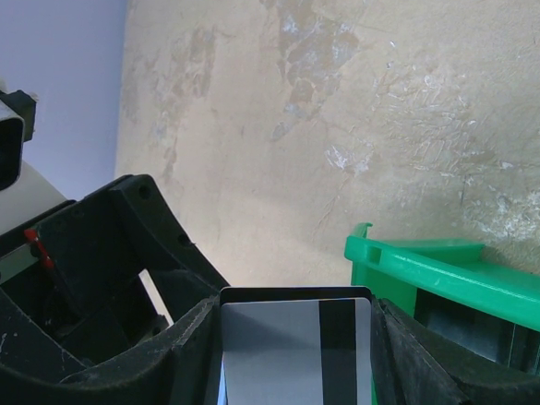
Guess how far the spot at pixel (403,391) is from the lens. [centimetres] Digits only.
9.4
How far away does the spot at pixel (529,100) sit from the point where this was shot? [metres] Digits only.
0.180
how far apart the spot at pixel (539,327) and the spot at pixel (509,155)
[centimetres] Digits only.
10.9
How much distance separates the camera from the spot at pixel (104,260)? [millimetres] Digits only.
202
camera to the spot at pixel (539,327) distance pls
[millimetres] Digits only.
105
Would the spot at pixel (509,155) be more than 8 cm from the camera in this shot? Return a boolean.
True
